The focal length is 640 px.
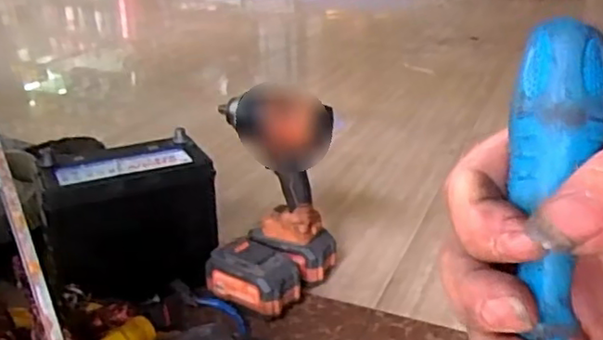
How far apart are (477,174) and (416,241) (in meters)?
0.934

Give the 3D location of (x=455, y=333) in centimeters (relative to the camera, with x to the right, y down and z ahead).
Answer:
(21.2, 22.4, 87.9)

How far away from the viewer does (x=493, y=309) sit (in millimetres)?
188

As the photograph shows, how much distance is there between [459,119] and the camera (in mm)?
1739

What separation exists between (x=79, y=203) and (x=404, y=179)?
2.352 feet

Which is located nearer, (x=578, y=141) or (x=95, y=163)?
(x=578, y=141)

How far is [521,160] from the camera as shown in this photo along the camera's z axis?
0.196 m

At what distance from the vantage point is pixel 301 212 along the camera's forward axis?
950mm

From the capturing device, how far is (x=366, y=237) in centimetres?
113.7

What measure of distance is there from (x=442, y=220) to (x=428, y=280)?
21.7cm

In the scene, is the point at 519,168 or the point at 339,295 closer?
the point at 519,168

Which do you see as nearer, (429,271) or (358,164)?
(429,271)

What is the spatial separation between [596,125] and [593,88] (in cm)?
1.1

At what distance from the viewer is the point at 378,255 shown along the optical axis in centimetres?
107.5

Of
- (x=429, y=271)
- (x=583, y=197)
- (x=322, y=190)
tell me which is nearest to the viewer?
(x=583, y=197)

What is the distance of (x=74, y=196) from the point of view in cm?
82.5

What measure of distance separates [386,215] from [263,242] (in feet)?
1.062

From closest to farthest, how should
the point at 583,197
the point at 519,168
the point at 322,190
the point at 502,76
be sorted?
the point at 583,197, the point at 519,168, the point at 322,190, the point at 502,76

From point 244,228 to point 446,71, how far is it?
129.4 cm

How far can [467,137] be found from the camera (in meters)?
1.637

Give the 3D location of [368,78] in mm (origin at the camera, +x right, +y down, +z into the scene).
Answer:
(220, -299, 2093)

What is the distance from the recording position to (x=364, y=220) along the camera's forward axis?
1192mm

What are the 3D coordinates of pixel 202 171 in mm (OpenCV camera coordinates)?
(-140, 2, 910)
